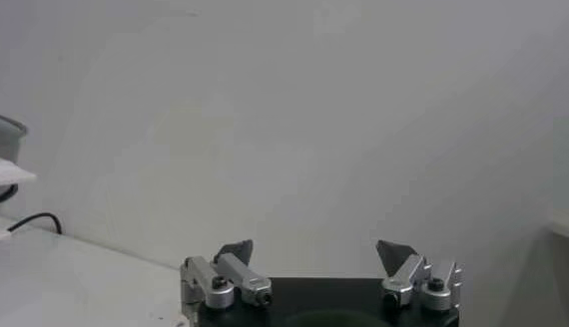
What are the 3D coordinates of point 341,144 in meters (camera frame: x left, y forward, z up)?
(-0.104, 0.586, 0.035)

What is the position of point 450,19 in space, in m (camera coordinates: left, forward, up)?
(-0.286, 0.549, 0.248)

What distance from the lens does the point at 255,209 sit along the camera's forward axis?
61.2 cm

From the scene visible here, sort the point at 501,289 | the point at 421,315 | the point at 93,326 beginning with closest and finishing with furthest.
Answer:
the point at 421,315 → the point at 93,326 → the point at 501,289

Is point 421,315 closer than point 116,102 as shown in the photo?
Yes

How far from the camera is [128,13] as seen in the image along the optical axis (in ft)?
2.02

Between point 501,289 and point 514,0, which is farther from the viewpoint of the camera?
point 501,289

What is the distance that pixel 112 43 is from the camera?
623mm

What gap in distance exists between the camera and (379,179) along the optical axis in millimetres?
584

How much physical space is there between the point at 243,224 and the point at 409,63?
41.8cm

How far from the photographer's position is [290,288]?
16.1 cm

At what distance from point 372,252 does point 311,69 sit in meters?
0.35

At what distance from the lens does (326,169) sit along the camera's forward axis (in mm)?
593

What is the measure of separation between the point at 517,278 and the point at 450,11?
497 mm

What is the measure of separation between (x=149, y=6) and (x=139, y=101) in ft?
0.57

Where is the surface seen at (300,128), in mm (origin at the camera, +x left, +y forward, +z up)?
(-31, 592, 64)

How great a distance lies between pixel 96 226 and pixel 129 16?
40.1cm

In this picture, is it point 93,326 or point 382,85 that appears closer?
point 93,326

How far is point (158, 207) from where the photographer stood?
62.9 cm

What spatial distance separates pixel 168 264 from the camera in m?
0.63

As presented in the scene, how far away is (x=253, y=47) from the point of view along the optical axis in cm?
59.4

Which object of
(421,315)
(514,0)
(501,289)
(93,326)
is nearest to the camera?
(421,315)

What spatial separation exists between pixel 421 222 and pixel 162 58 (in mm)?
564
